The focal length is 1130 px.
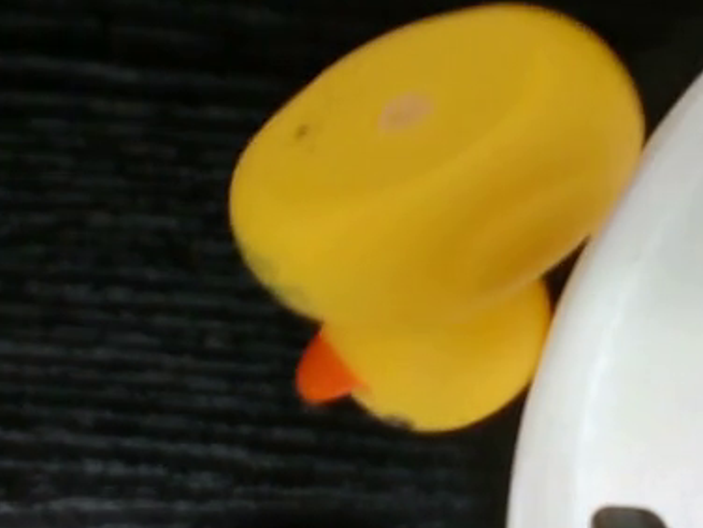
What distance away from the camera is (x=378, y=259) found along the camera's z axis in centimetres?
14.1

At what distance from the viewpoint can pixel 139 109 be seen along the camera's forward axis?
171 mm

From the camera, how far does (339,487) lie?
0.578ft

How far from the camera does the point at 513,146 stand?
0.140 m

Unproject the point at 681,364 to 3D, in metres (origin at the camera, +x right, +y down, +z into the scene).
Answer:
(0.051, 0.015, 0.172)

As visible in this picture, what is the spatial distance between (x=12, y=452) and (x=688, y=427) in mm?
104

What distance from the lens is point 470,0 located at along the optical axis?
0.552 feet

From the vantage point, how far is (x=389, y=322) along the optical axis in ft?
0.482

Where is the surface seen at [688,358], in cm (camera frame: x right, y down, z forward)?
(5.2, 1.5, 17.2)

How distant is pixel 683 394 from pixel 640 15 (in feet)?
0.191

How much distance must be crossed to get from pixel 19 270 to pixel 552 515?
0.088m

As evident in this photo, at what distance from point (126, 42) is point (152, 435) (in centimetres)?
5.9

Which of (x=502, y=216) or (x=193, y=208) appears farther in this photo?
(x=193, y=208)

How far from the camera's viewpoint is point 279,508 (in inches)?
6.95

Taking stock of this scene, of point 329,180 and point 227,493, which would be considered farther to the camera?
point 227,493

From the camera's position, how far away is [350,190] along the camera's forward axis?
142mm

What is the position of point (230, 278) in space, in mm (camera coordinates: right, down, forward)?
(-18, 2, 173)

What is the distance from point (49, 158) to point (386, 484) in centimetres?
7.1

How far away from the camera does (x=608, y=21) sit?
16.9 cm

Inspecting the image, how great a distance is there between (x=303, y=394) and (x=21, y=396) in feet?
0.139
